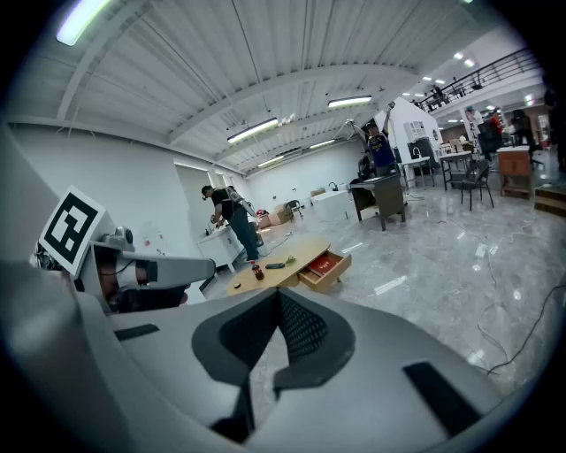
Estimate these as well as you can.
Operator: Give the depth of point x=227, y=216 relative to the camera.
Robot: Approx. 2.310 m.
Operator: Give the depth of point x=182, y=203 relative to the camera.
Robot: Approx. 2.203 m.
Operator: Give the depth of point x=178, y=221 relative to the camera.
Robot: Approx. 1.976 m.
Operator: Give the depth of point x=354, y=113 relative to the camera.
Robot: Approx. 3.174 m.
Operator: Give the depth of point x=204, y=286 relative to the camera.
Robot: Approx. 2.077 m.
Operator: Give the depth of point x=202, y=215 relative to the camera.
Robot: Approx. 2.764 m.
